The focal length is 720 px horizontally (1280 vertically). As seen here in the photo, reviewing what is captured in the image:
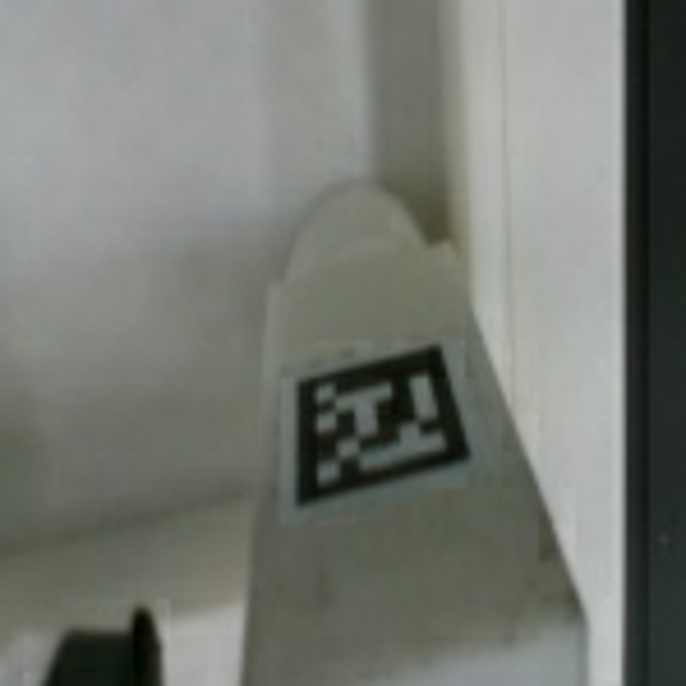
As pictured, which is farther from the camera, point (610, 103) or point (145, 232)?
point (145, 232)

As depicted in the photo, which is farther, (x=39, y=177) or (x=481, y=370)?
(x=39, y=177)

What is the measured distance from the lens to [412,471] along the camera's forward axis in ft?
0.268

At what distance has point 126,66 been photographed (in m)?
0.140

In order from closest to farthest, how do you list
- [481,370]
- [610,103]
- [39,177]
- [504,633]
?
[504,633], [481,370], [610,103], [39,177]

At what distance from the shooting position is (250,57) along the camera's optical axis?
0.141 meters

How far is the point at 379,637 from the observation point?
0.067m

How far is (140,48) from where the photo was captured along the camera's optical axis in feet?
0.458

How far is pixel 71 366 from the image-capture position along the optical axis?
0.150 m

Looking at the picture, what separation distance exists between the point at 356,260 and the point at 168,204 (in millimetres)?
44

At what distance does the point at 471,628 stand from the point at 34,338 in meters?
0.112

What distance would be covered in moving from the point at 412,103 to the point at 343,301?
4.1 centimetres

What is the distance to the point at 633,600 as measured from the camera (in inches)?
6.73

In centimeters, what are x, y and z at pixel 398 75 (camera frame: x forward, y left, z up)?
(14.2, -1.1, 3.0)

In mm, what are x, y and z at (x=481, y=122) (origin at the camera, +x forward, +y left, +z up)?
(119, -23, 21)

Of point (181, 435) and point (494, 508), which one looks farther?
point (181, 435)

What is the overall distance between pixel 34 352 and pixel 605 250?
0.361 feet

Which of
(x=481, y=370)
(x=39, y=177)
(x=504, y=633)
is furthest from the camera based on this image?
(x=39, y=177)

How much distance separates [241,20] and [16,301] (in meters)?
0.054

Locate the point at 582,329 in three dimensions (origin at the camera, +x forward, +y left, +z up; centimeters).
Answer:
(12.6, -4.3, 0.1)

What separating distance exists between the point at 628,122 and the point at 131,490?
0.370 feet

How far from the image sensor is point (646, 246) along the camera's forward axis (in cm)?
15.5

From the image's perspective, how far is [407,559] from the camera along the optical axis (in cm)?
7.3
